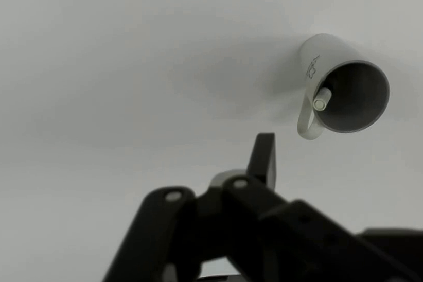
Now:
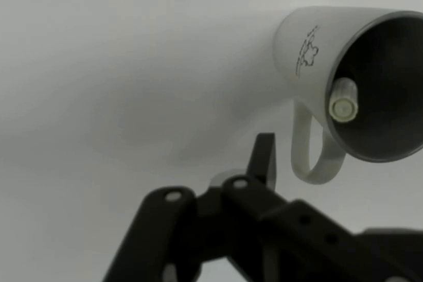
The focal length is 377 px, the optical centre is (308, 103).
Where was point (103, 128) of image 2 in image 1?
[196, 90]
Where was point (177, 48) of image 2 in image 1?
[242, 50]
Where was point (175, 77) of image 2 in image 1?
[238, 67]
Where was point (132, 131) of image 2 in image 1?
[211, 94]
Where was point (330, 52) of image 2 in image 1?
[319, 74]
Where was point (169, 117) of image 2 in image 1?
[232, 89]
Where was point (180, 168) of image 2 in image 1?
[234, 119]
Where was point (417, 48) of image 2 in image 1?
[372, 74]
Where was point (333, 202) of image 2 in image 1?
[325, 155]
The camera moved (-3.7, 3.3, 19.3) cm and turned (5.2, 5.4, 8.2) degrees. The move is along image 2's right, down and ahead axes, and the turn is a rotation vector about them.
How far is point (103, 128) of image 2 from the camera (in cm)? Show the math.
Same point in image 1: (196, 90)
Lens distortion: small
With the camera's turn undone = (196, 90) rotated by (-5.2, -5.4, -8.2) degrees = (158, 144)
Disparity in x = 158 − 103 = 55 px
Pixels from centre = 158 − 308 = -150 px
Depth = (focal length × move right − pixels from centre × move ahead) ÷ disparity = (377 × (-3.7) − (-150) × 19.3) ÷ 55 = (-1394.9 − (-2895)) ÷ 55 = 1500.1 ÷ 55 = 27.3 cm
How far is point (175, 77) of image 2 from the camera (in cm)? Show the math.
Same point in image 1: (238, 67)
Lens distortion: small
With the camera's turn undone = (238, 67) rotated by (-5.2, -5.4, -8.2) degrees = (199, 114)
Disparity in y = 114 − 77 = 37 px
Pixels from centre = 114 − 103 = 11 px
Depth = (focal length × move down − pixels from centre × move ahead) ÷ disparity = (377 × 3.3 − 11 × 19.3) ÷ 37 = (1244.1 − 212.3) ÷ 37 = 1031.8 ÷ 37 = 27.9 cm
